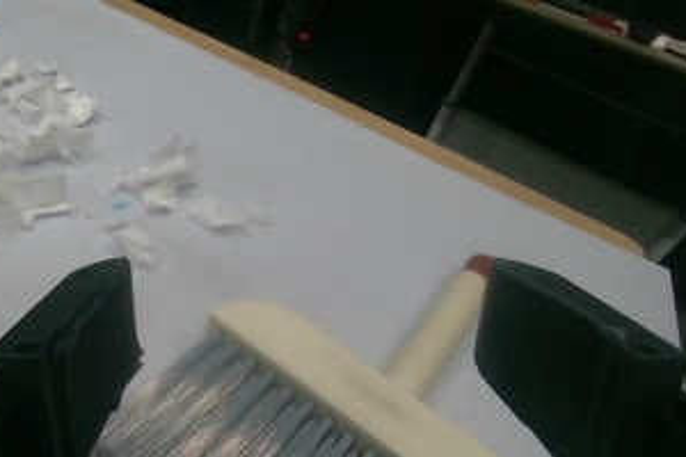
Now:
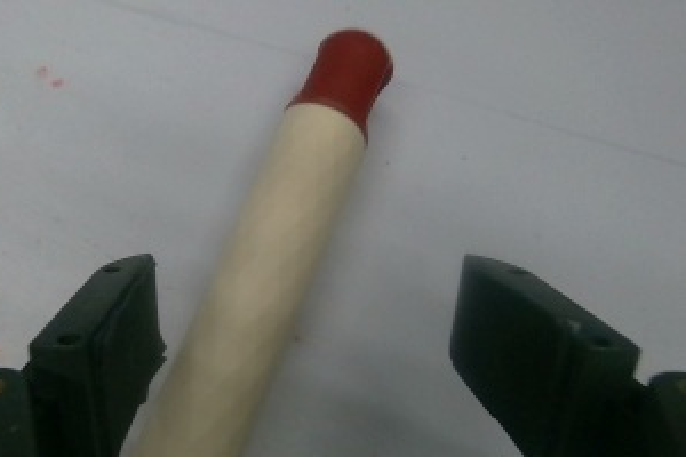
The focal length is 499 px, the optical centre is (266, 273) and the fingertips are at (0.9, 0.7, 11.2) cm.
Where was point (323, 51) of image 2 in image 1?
[470, 260]
